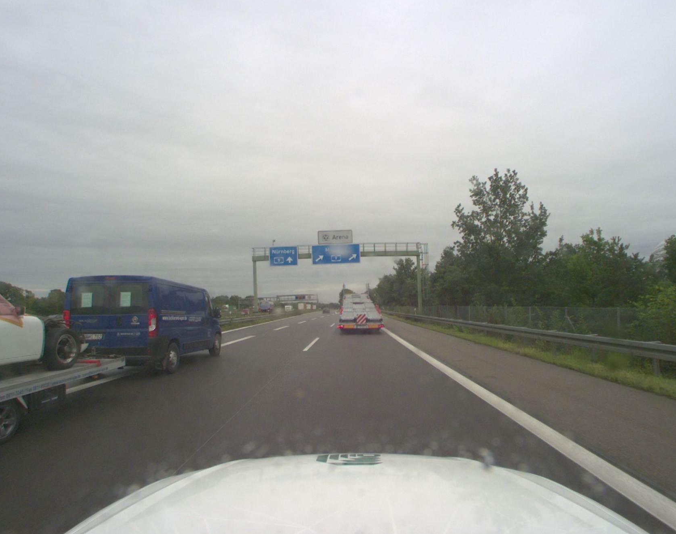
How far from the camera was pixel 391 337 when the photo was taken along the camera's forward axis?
60.9 ft

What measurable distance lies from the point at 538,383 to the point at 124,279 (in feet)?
26.5

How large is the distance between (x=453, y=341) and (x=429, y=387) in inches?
390

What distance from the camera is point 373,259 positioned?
44193 mm

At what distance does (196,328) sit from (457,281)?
3077 centimetres

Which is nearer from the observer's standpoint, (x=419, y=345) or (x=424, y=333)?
(x=419, y=345)

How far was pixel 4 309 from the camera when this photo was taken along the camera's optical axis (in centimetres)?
696

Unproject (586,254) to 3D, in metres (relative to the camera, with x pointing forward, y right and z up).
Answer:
(27.67, 17.59, 0.82)

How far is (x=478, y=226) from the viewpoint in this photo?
97.8 ft

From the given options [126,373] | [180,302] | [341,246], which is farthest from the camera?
[341,246]

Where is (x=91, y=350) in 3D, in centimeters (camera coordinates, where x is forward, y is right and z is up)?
(698, -441, -150)

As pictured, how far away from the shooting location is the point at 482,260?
27.5 m

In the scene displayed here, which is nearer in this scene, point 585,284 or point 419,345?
point 419,345

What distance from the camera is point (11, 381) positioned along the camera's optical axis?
15.7ft

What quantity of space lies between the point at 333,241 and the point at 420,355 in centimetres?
3373

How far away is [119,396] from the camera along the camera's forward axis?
670 centimetres

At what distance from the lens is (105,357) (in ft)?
22.3

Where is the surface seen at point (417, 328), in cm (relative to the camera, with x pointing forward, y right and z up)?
(2578, 535, -406)

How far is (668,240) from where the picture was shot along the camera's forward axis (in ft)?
130

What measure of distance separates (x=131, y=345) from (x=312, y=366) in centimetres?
424

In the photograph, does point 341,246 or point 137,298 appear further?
point 341,246

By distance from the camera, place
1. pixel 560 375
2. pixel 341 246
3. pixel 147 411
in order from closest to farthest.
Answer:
pixel 147 411
pixel 560 375
pixel 341 246

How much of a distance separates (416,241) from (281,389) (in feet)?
130
